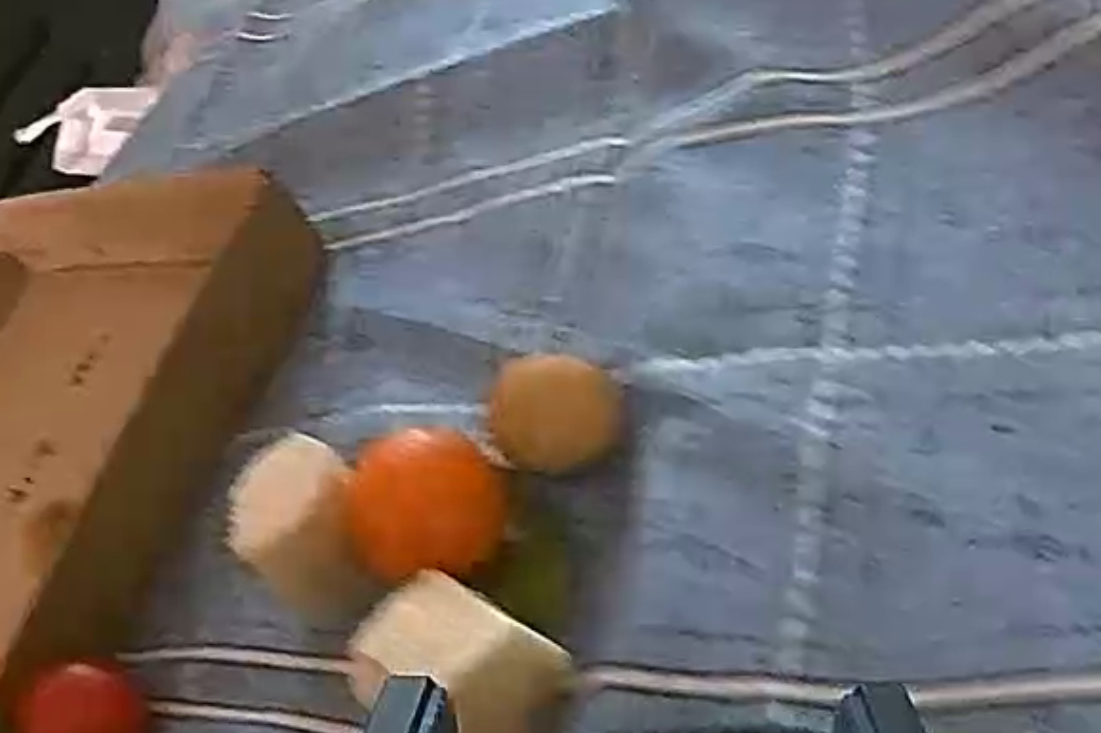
**If the red tomato near (77, 728) were nudged slightly rightward in the image, would it get farther sideways from the tan round fruit near (553, 410)?
(1) no (2) yes**
(1) no

**If someone named the wrong side of the red tomato near (77, 728) for the tan round fruit near (553, 410) from the camera's view, which side would a correction say: left or right?
(1) right (2) left**
(1) right

